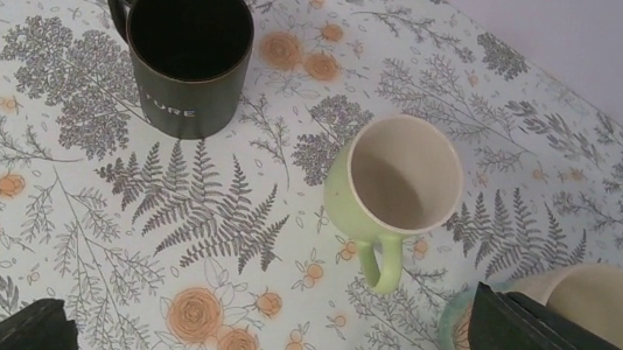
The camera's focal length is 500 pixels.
To center the gripper on the green mug, go left or right?
A: right
B: left
Answer: A
Are you pointing at the black cup closely enough that the miss is under 3.2 cm?
A: No
B: Yes
Answer: A
what is distance of the black cup to the camera
A: 37.8 cm
B: 63.0 cm
C: 105.2 cm
D: 22.6 cm
Answer: A
